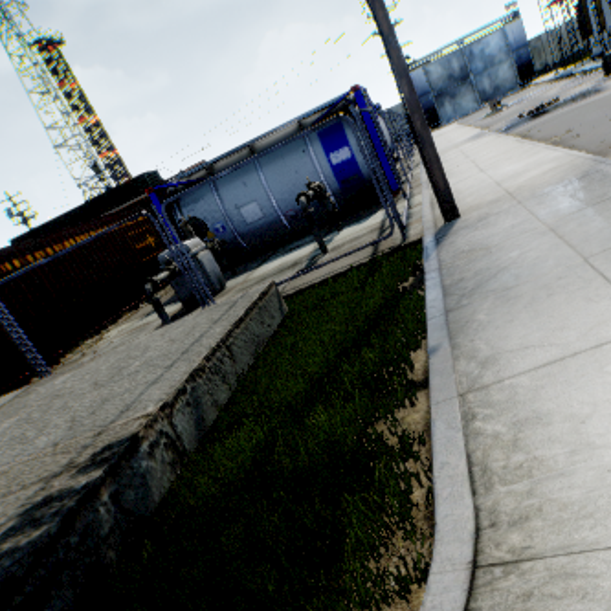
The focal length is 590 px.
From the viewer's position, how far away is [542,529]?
7.45 feet

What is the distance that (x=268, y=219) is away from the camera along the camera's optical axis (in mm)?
18584

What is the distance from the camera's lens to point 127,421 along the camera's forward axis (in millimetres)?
5104

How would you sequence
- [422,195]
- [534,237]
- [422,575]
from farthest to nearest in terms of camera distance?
1. [422,195]
2. [534,237]
3. [422,575]

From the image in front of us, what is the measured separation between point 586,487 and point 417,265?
240 inches

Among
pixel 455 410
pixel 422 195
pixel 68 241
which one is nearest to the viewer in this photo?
pixel 455 410

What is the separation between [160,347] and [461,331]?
14.3 ft

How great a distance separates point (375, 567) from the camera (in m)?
2.66

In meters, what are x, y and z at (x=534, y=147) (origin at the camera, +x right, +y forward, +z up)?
(5.31, 13.74, 3.56)

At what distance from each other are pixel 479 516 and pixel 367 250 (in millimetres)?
8604

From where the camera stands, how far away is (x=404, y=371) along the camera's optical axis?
4.97m

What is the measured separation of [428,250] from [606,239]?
10.9 feet

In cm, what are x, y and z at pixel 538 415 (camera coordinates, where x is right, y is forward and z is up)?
(131, 312, -61)

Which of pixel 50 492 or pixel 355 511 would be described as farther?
pixel 50 492

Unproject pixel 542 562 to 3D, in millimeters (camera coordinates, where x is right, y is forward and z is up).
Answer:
(936, 2100, -1011)

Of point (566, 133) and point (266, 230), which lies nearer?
point (566, 133)

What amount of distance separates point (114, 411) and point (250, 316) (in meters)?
2.46

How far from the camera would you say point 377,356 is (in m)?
5.44

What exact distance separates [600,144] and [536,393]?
32.8 ft

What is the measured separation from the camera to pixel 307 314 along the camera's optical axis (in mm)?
8388

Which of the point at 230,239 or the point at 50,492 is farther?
the point at 230,239

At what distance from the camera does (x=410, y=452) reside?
3.56 m

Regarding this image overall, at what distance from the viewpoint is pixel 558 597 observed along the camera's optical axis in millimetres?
1905
